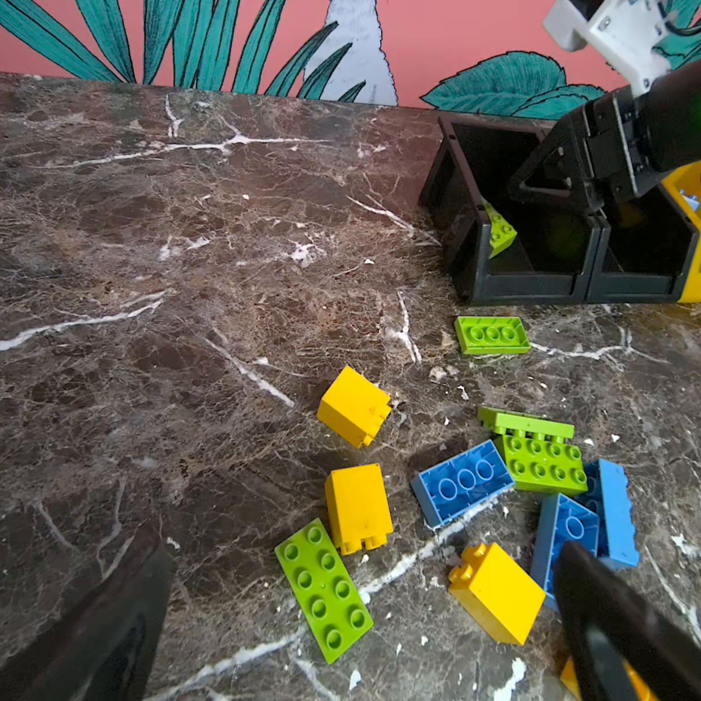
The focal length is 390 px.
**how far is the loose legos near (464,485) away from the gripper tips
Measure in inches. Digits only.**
8

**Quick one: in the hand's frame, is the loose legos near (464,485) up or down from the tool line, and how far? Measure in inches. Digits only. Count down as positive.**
5

